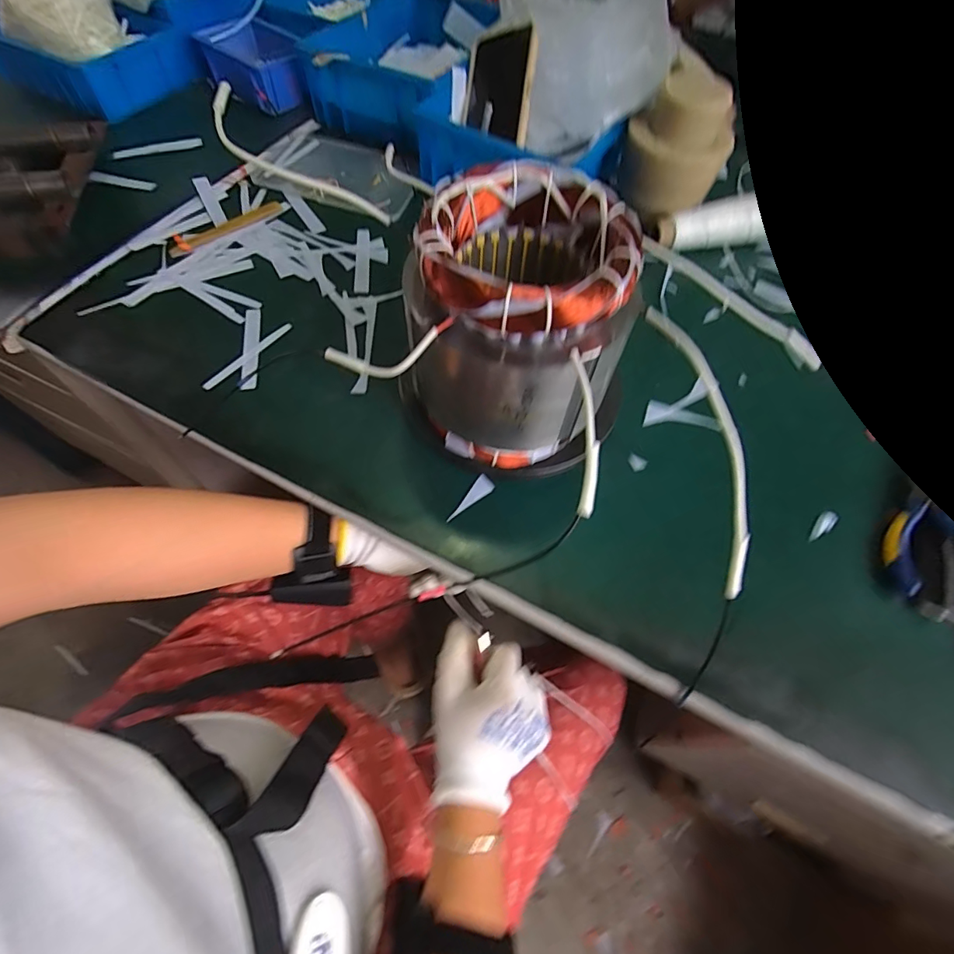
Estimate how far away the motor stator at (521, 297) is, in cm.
34.2
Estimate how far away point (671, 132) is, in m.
0.48
